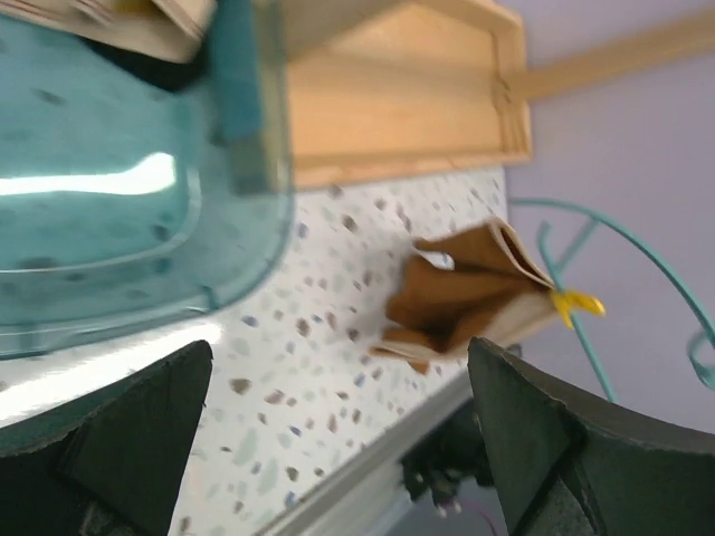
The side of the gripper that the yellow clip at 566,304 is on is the right.
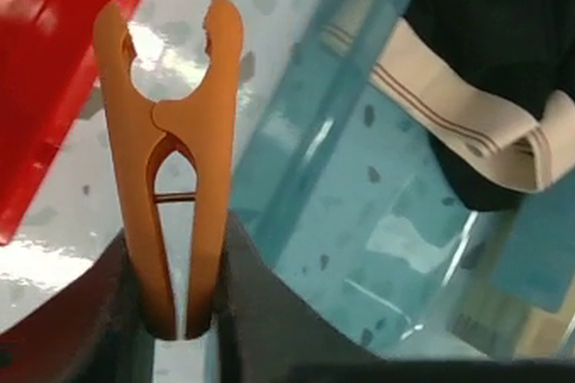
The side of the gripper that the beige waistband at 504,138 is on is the right.
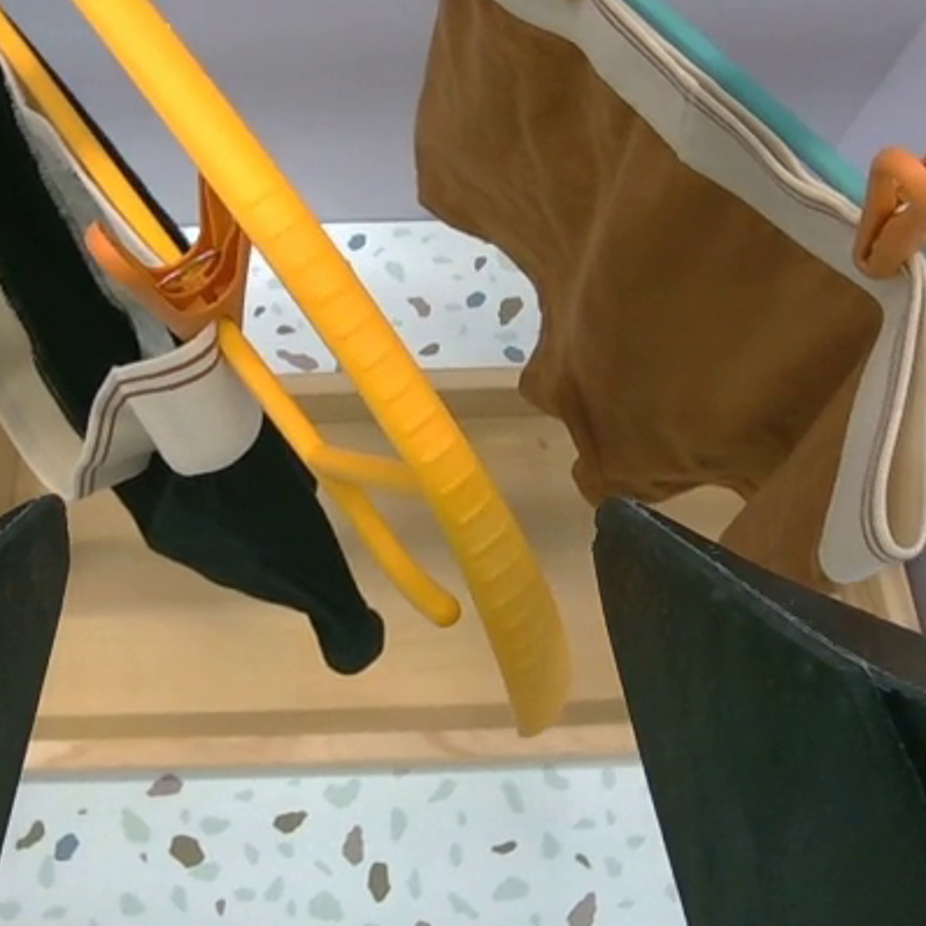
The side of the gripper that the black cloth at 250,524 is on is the left.
